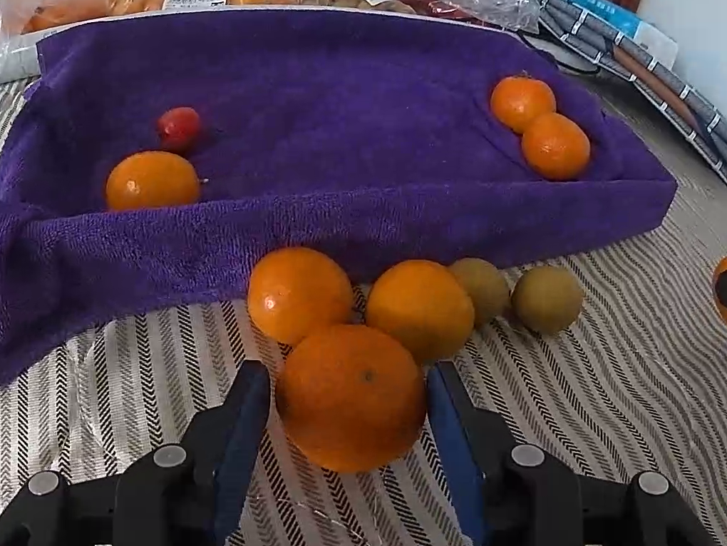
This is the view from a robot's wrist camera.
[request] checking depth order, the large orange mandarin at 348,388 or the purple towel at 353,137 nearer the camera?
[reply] the large orange mandarin
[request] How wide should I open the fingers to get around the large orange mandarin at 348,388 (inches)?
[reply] 1.5 inches
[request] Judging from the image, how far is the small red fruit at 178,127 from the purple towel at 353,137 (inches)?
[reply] 3.5 inches
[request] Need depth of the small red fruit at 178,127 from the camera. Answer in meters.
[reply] 0.182 meters
